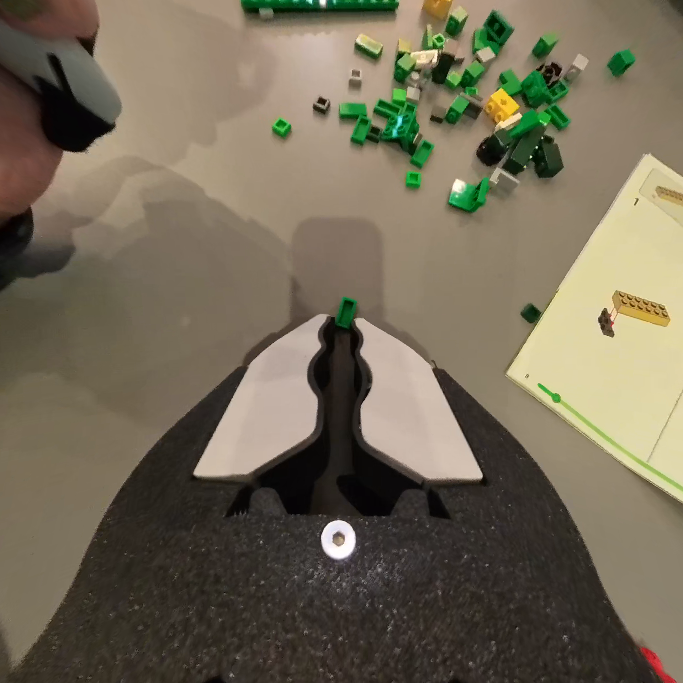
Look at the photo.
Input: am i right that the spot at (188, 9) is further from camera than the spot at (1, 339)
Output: yep
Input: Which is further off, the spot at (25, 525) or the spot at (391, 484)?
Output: the spot at (25, 525)
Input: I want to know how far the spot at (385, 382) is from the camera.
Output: 89 mm
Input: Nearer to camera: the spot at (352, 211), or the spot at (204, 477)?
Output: the spot at (204, 477)
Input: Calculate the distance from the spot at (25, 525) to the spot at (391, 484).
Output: 163 mm
